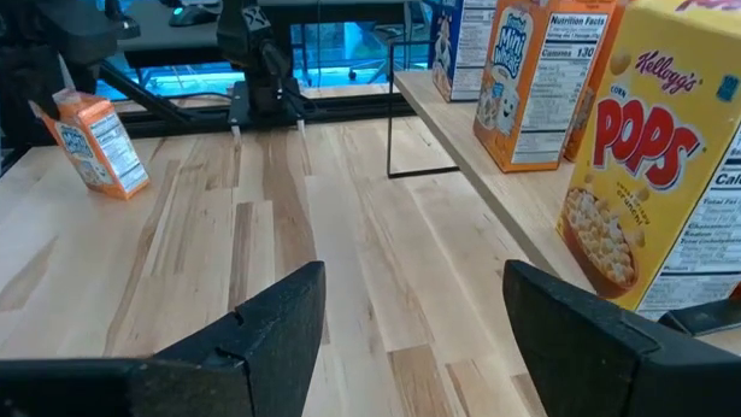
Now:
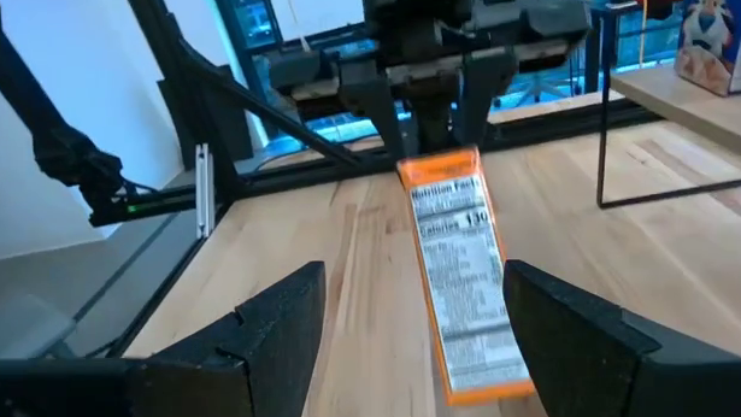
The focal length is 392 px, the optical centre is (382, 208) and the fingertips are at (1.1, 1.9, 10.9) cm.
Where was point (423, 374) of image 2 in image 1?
[220, 305]
